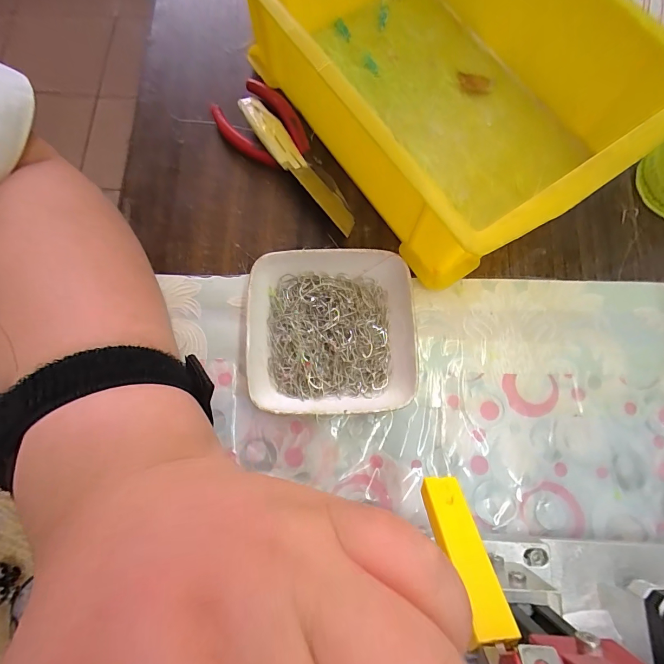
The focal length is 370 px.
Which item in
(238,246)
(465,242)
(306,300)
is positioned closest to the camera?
(465,242)

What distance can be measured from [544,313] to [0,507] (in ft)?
0.984

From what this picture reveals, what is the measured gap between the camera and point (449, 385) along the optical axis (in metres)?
0.233

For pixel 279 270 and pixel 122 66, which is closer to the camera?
pixel 279 270

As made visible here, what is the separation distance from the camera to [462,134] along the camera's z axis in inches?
10.55

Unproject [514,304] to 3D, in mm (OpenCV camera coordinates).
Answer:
(121, -18, 247)

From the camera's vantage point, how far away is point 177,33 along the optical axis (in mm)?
297

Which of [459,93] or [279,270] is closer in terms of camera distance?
[279,270]

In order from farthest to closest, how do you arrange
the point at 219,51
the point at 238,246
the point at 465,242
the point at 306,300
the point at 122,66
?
the point at 122,66
the point at 219,51
the point at 238,246
the point at 306,300
the point at 465,242

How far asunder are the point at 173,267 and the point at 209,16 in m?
0.218

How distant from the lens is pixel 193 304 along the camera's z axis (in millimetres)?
242

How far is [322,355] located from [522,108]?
25.0 centimetres

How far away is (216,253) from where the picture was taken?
25.2 centimetres

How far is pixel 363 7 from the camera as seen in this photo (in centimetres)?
29.9

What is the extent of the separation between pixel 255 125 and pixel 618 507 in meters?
0.328

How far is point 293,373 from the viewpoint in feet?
0.723

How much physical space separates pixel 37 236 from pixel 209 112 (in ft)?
0.539

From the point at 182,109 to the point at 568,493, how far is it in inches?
14.26

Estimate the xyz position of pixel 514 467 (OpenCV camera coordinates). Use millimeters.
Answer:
(108, 81, 221)

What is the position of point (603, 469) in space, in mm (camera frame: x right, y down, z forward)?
(162, 82, 223)

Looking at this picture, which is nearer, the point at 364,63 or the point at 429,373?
the point at 429,373

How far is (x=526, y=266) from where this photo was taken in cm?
25.5

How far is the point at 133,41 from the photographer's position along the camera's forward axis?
946 mm
